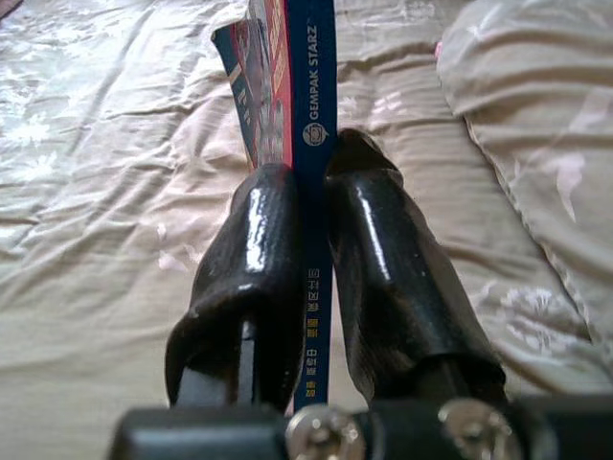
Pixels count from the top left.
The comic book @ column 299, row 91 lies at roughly 7.3 cm from the camera.
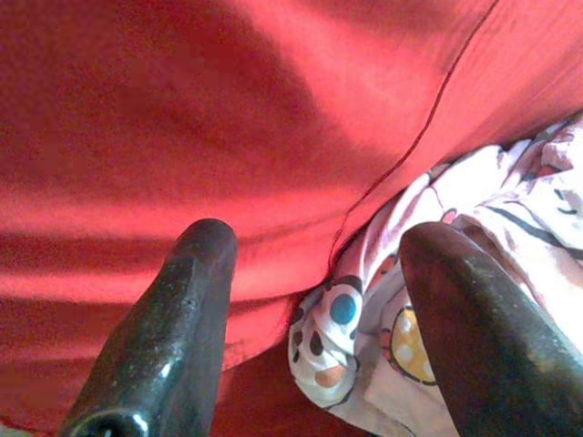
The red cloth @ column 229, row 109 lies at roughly 10.3 cm from the camera.
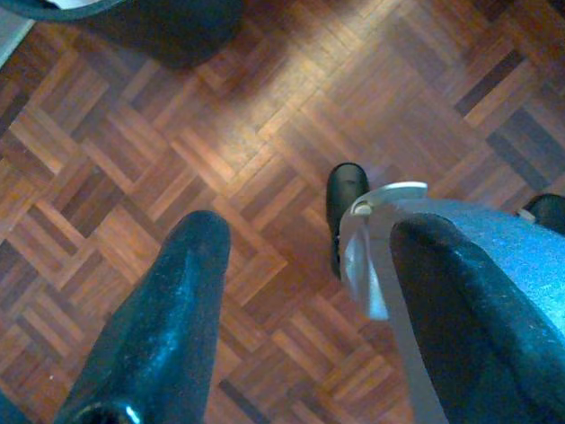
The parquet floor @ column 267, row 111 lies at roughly 61.1 cm from the camera.
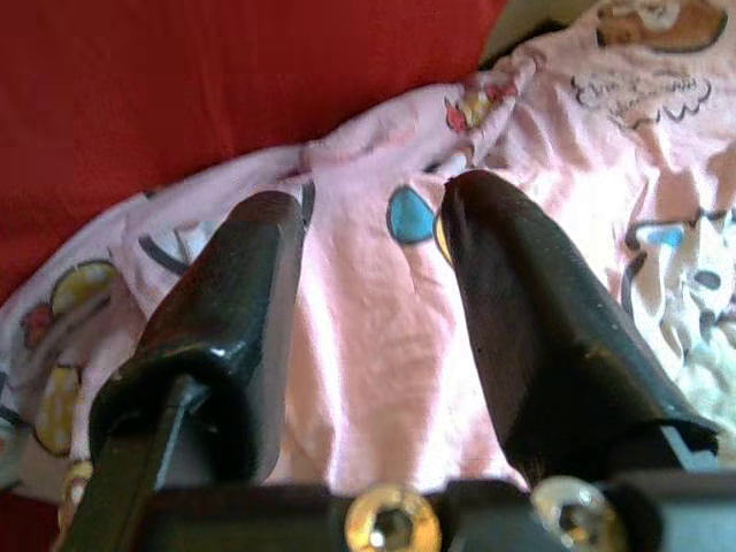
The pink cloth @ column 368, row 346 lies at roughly 30.5 cm from the camera.
